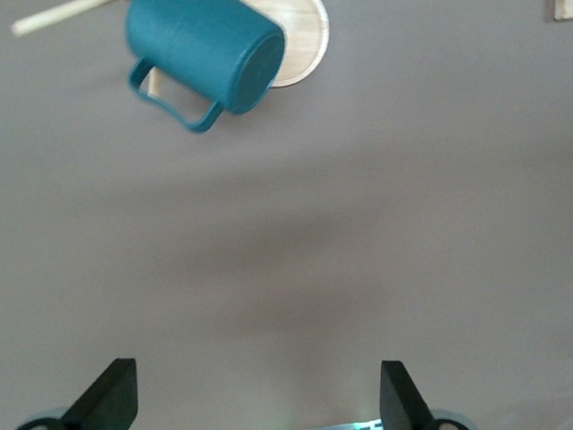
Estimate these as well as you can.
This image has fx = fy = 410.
Under 100 centimeters from the camera, the point at (0,341)?
Answer: Yes
I need the actual distance from the point at (508,359) to the point at (434,384), not the on-screen one. [cm]
Answer: 13.4 centimeters
Give me the depth of the point at (352,46). [cm]
Answer: 54.9 centimeters
